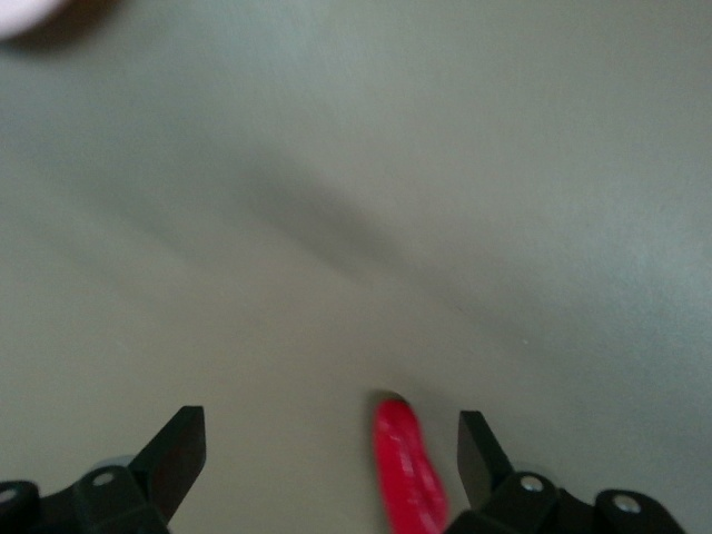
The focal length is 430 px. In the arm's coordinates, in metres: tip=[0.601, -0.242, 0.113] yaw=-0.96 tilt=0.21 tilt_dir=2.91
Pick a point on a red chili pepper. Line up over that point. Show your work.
Red chili pepper: at (414, 495)
Going straight down, the gripper lands at: (371, 327)
Gap right in the picture ≈ 0.030 m
Gap up in the picture ≈ -0.099 m
Picture right, in the arm's axes = (cos(yaw), sin(yaw)) = (cos(-0.96), sin(-0.96)) = (0.574, -0.819)
Picture up, in the arm's axes = (-sin(yaw), cos(yaw)) = (0.819, 0.574)
Move = gap right · picture right + gap up · picture up = 0.030 · (0.574, -0.819) + (-0.099) · (0.819, 0.574) = (-0.064, -0.081) m
Goal = tip + move = (0.601, -0.242) + (-0.064, -0.081) = (0.537, -0.323) m
Distance to move = √((-0.064)² + (-0.081)²) = 0.103 m
Lined up to begin with (within 0.02 m)? 0.103 ≥ 0.02, so no
